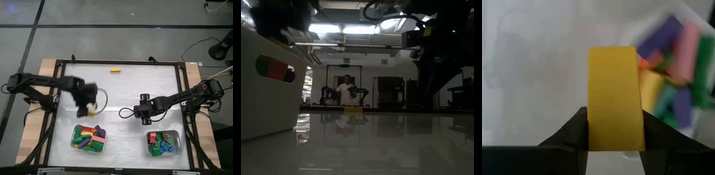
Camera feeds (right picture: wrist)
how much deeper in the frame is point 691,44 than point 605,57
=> ~4.7 in.
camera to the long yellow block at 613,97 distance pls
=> ~3.3 in.
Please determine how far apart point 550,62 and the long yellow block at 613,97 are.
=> ~5.9 in.
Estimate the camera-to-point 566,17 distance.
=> ~8.1 in.
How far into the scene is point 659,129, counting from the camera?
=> ~2.9 in.
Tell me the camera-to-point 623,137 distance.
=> ~3.1 in.
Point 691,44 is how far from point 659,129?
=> ~7.2 in.
